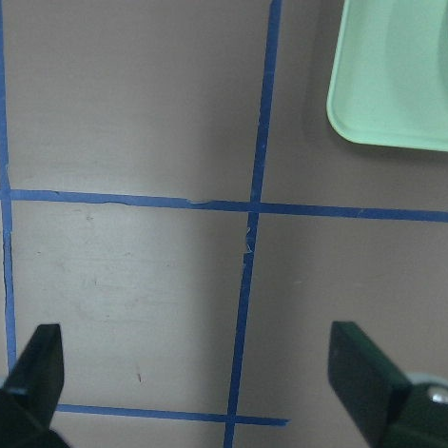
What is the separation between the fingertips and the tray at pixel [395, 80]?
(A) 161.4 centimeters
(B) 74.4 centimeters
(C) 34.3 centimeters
(C)
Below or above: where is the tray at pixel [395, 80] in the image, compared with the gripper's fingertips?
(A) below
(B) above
(B)
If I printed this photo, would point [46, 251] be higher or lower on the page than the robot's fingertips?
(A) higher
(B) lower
(A)
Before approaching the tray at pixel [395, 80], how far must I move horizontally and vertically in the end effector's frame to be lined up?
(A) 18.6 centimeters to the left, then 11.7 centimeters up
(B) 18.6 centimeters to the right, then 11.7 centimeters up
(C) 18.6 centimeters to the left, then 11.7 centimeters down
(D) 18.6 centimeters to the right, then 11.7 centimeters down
(B)
